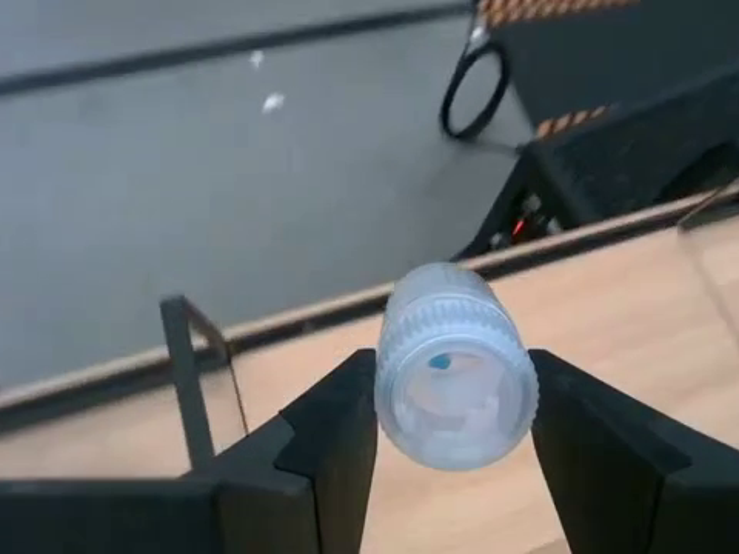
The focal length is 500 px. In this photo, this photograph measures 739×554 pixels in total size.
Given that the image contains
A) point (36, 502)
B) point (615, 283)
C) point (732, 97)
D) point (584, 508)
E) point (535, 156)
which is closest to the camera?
point (36, 502)

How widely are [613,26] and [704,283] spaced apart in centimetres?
152.8

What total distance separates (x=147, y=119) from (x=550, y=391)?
1581mm

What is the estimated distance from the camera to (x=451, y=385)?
8.9 centimetres

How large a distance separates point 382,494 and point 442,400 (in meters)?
0.286

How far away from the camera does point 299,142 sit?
1446mm

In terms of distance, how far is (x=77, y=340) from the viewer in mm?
1232

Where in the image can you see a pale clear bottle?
[456,387]

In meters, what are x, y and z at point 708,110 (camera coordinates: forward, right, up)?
(0.854, 0.618, 0.305)

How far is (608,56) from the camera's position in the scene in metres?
1.540

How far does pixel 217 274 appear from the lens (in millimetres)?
1300

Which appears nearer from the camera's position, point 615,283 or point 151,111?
point 615,283

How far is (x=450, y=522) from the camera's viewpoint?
34.1 cm

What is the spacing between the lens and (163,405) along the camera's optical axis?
40.2 centimetres

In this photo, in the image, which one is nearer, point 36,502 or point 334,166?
point 36,502

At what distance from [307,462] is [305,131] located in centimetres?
147.9

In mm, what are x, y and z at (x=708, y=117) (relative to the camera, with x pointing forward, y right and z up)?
(847, 613, 288)

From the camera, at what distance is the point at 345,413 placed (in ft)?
0.235
